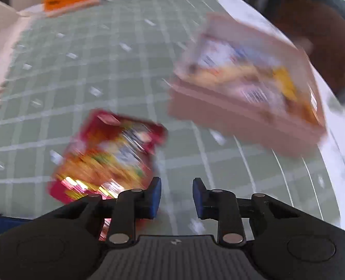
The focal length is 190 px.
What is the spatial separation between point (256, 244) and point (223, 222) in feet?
0.064

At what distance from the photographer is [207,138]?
0.781ft

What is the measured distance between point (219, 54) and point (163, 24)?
0.537 feet

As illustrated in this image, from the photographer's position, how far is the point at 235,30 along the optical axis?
29.3 cm

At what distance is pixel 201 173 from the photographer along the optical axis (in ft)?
0.708

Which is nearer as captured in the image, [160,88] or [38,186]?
[38,186]

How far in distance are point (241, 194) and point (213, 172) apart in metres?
0.044

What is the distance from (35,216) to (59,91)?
0.184 meters

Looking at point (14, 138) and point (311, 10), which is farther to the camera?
point (311, 10)

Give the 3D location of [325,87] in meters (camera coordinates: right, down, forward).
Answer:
(0.328, -0.111, 0.307)

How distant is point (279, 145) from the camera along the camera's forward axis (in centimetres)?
21.7

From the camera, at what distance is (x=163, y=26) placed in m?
0.356

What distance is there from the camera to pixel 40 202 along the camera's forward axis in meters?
0.177

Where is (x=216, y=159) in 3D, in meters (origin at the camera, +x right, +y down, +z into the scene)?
(0.052, 0.023, 0.226)

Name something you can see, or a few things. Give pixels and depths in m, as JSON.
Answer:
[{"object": "dark brown rounded chair", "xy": [328, 42], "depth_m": 0.572}]

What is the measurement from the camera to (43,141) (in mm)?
214

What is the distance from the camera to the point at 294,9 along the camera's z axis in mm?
689

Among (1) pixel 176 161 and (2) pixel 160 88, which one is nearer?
(1) pixel 176 161
